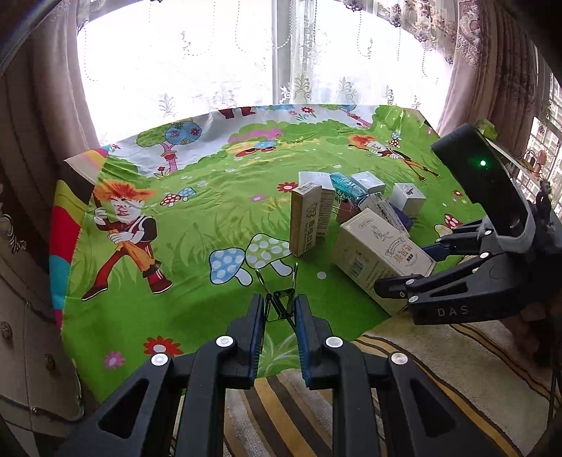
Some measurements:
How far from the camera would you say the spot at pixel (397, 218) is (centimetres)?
24.6
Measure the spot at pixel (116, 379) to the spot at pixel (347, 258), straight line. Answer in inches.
9.7
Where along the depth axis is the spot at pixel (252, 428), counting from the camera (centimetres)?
8.9
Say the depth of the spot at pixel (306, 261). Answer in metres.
0.241
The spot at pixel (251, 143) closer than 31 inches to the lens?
Yes
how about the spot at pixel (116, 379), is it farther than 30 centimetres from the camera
No
